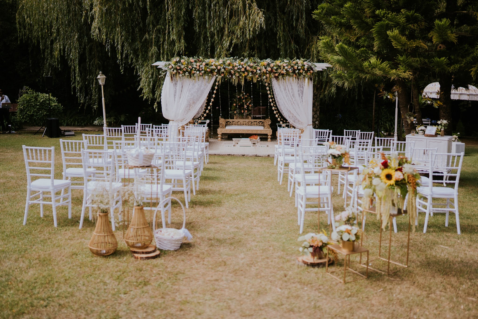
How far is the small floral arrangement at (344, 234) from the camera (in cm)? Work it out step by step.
Edge pixels: (331, 233), (361, 232)
Real size ≈ 23.2 cm
Apparent size = √((361 − 331)² + (233 − 232)²) = 30 px
Focal length ≈ 430 px
Distance = focal length × real size / apparent size = 430 × 23.2 / 30 = 332.5 cm
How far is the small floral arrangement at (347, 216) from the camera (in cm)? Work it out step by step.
Edge pixels: (335, 216), (356, 216)
Real size ≈ 17.6 cm
Apparent size = 356 − 335 = 21 px
Distance = focal length × real size / apparent size = 430 × 17.6 / 21 = 360.4 cm
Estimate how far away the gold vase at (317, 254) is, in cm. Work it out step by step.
Edge pixels: (310, 253), (324, 253)
Real size ≈ 11.8 cm
Apparent size = 324 − 310 = 14 px
Distance = focal length × real size / apparent size = 430 × 11.8 / 14 = 362.4 cm
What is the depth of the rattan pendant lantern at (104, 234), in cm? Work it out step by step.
Edge pixels: (107, 212), (94, 254)
Real size ≈ 38.3 cm
Apparent size = √((107 − 94)² + (254 − 212)²) = 44 px
Distance = focal length × real size / apparent size = 430 × 38.3 / 44 = 374.3 cm
